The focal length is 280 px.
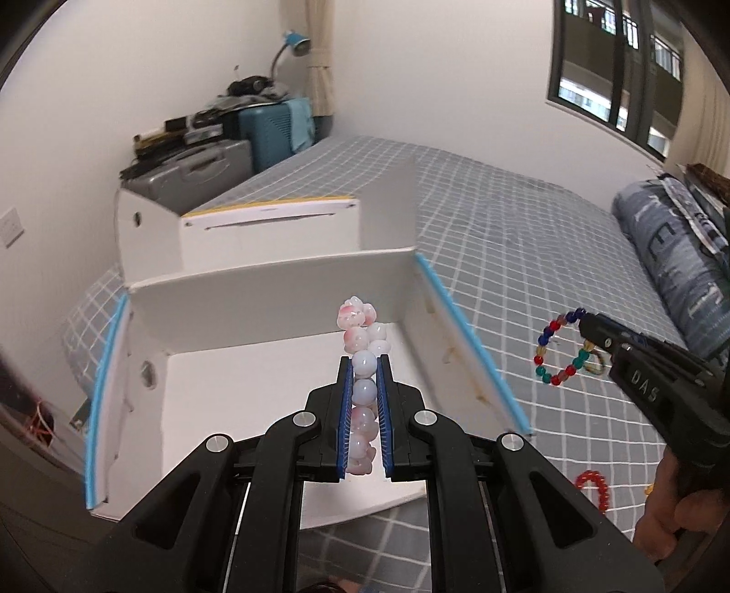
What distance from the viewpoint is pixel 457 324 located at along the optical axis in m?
0.24

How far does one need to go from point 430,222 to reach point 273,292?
19.82 inches

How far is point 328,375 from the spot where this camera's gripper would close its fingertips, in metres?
0.20

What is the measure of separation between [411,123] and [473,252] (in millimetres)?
834

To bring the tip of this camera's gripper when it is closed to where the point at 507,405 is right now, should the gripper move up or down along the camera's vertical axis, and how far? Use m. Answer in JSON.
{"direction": "down", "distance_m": 0.047}

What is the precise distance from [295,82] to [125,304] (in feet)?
4.27

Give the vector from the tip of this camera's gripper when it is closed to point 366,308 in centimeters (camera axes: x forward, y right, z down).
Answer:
(0.8, 0.2, -3.0)

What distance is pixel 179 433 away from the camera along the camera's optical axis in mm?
236

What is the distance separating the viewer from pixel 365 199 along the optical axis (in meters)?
0.48

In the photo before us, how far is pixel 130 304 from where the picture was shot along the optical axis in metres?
0.22

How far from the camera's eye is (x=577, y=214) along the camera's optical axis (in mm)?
823

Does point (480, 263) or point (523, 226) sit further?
point (523, 226)

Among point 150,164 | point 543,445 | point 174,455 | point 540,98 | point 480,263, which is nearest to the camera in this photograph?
point 174,455

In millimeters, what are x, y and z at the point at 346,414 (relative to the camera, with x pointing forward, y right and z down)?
(85, -5, 37)

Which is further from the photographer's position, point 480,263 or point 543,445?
point 480,263

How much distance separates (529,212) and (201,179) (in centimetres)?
107.7

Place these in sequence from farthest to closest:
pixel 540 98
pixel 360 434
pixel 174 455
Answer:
pixel 540 98
pixel 174 455
pixel 360 434

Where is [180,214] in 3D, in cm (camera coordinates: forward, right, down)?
(67.6, -53.8, -25.1)

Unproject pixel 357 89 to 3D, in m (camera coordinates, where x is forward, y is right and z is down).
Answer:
(1.031, -0.027, -0.968)

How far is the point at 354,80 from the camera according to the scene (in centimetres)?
100.2

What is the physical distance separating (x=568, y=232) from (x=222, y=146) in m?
1.21

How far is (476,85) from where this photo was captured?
0.84 meters

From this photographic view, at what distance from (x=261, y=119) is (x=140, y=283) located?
34.73 inches

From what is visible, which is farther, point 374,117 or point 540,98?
point 374,117

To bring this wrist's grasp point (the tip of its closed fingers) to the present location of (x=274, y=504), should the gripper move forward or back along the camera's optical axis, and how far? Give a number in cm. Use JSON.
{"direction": "back", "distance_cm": 8.6}

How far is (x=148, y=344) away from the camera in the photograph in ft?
0.84

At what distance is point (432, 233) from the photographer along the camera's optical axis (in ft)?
2.06
